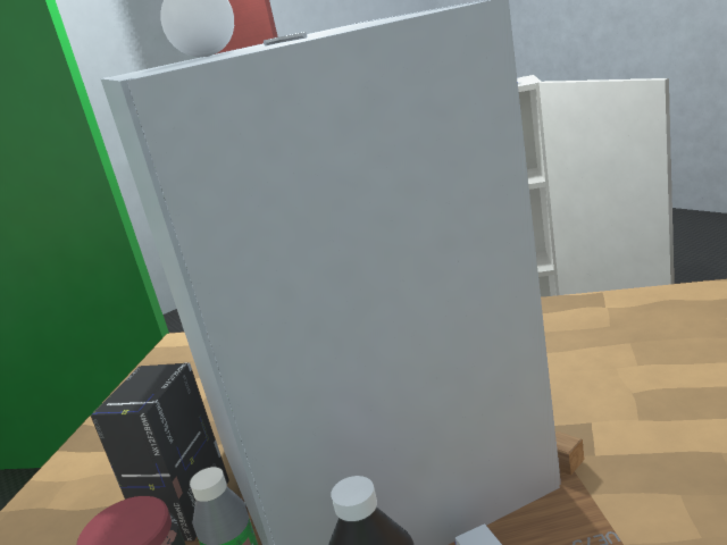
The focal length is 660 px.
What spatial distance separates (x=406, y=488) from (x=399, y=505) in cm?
1.8

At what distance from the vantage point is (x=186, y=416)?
2.380 feet

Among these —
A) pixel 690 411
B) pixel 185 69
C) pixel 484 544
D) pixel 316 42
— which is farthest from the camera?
pixel 690 411

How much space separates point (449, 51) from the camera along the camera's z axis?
1.652ft

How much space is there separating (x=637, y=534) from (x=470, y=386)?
0.688 ft

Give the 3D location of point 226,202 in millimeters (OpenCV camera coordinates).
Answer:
(-97, -50, 467)

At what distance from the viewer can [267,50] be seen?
1.477ft

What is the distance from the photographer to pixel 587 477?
0.691m

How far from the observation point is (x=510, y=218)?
22.35 inches

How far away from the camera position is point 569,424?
77.8 centimetres

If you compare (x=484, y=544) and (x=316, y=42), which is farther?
(x=484, y=544)

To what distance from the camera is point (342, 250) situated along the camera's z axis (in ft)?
1.681

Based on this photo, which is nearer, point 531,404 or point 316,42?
point 316,42

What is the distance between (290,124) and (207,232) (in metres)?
0.097

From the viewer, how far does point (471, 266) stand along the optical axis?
1.853 feet

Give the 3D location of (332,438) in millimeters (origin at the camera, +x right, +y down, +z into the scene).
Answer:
(-26, 140, 555)

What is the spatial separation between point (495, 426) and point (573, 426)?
0.636 feet

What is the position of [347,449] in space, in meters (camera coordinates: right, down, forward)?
(-0.014, 0.151, 0.564)

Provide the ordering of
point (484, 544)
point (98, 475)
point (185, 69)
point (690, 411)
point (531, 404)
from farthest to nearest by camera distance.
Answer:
point (98, 475) > point (690, 411) > point (531, 404) > point (484, 544) > point (185, 69)

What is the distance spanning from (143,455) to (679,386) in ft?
2.058

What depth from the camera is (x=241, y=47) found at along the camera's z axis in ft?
7.219

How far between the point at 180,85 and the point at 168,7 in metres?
0.252

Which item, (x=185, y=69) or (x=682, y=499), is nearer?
(x=185, y=69)
